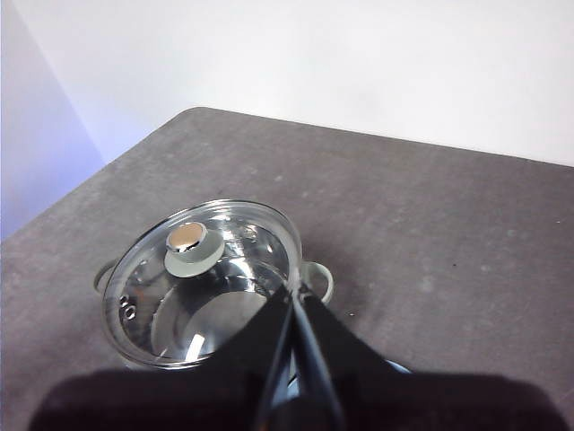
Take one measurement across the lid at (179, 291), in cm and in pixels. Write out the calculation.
Real span: about 23.5 cm
Endpoints: (114, 344), (279, 212)
Span in pixels = sqrt((279 - 114)^2 + (344 - 212)^2) = 211 px
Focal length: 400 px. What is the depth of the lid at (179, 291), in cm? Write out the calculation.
Distance from the camera = focal length * real span / span in pixels = 400 * 23.5 / 211 = 44.5 cm
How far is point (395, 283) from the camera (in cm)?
57.9
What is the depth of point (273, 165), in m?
0.84
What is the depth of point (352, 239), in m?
0.65
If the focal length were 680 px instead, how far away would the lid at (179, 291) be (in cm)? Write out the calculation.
Distance from the camera = focal length * real span / span in pixels = 680 * 23.5 / 211 = 75.7 cm
